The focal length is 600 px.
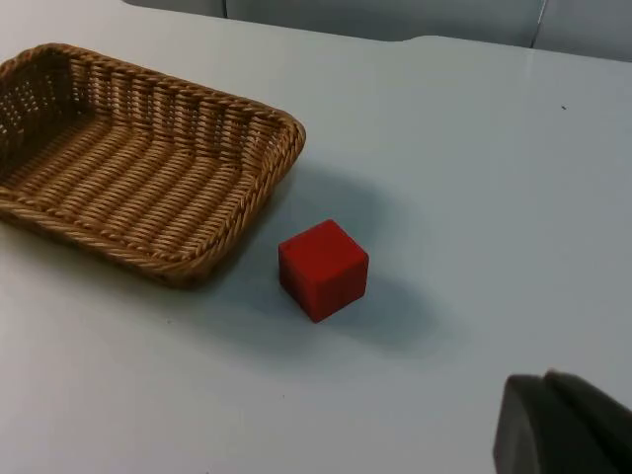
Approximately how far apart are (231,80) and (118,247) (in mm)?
323

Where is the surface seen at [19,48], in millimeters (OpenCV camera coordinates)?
(-352, -245, 724)

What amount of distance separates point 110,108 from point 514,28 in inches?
20.07

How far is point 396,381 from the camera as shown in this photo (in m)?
0.435

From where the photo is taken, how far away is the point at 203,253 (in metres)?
0.440

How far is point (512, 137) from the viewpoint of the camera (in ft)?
2.050

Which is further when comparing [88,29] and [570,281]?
[88,29]

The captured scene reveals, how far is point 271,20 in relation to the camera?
838mm

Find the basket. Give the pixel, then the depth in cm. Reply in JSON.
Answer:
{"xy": [129, 178], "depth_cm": 55.9}

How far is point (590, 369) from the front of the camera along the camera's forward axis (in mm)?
444

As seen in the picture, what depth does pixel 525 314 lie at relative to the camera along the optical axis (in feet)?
1.562

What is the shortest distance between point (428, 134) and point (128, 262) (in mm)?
345

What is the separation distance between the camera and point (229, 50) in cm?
72.9

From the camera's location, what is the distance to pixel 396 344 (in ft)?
1.497

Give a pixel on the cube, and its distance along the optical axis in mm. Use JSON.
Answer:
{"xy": [323, 268], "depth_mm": 440}

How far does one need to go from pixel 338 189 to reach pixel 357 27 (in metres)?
0.350

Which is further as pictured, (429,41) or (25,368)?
(429,41)

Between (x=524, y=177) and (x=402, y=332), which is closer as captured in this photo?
(x=402, y=332)

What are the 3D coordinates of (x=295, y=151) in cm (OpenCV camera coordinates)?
(-1.6, -8.7, 50.7)
